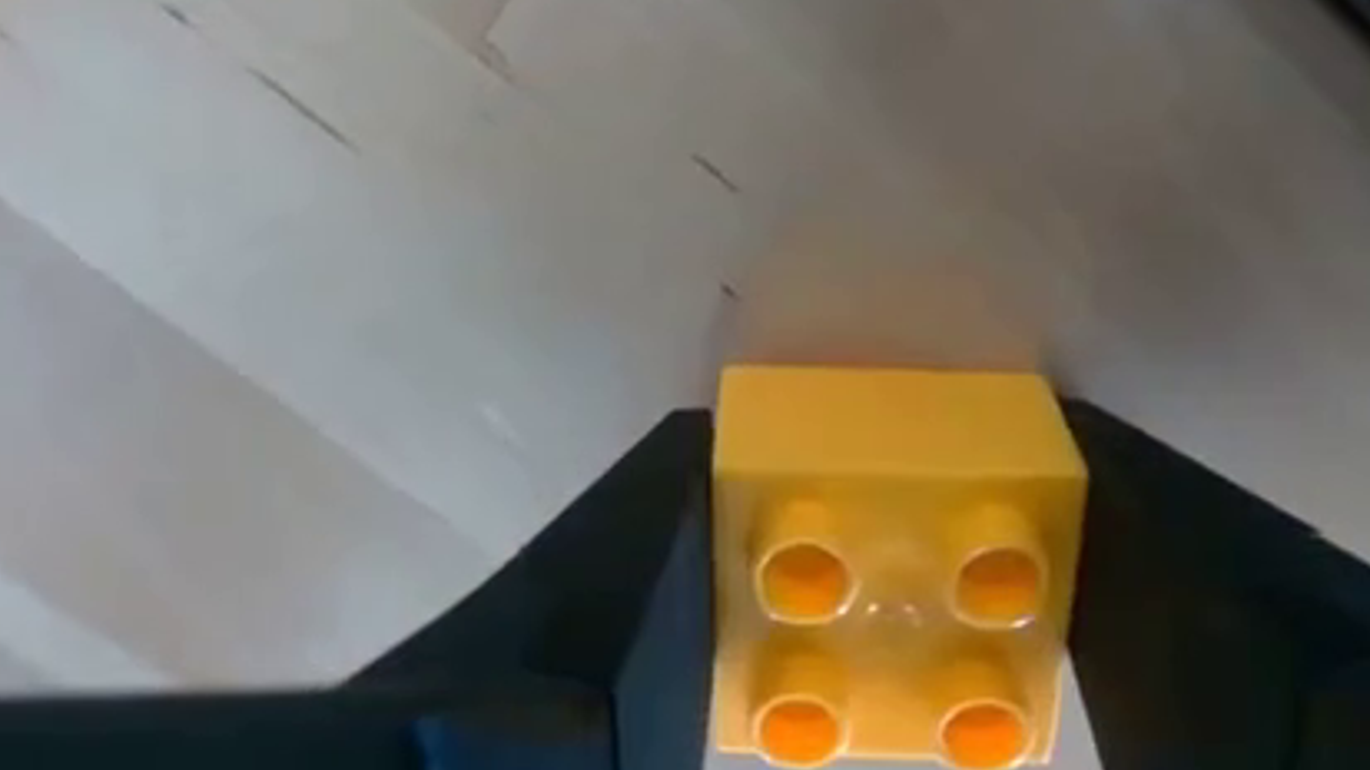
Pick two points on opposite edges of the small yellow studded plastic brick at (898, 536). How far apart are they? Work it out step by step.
Physical size ≈ 3.6 cm
Edges: (894, 757), (902, 368)
Size in the image = √((902 - 894)² + (757 - 368)²) = 389 px
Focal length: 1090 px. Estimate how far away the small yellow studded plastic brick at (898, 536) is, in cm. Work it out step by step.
Distance = focal length · physical size / size in the image = 1090 · 3.6 / 389 = 10.1 cm
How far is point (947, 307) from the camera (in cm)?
10.7
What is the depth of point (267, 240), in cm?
11.3
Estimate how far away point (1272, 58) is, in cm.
9.5
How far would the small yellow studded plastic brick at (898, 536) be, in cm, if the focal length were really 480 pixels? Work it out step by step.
Distance = focal length · physical size / size in the image = 480 · 3.6 / 389 = 4.4 cm
